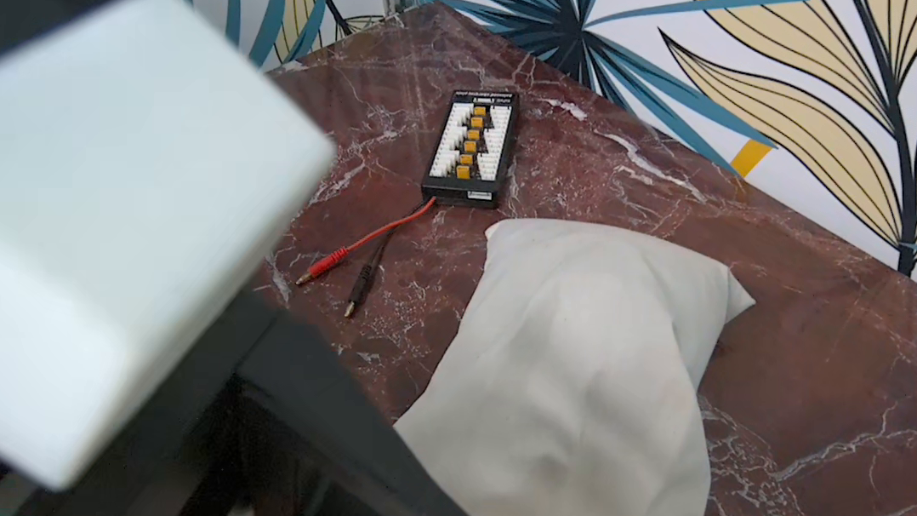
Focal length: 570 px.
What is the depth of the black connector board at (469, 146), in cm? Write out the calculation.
Real span ~ 7.0 cm
Edges: (437, 142), (511, 153)
Span in the image = sqrt((511 - 437)**2 + (153 - 142)**2) = 75 px
Depth = focal length * real span / span in the image = 570 * 7.0 / 75 = 53.2 cm
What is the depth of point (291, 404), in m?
0.114
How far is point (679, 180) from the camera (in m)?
0.509
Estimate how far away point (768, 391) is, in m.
0.383
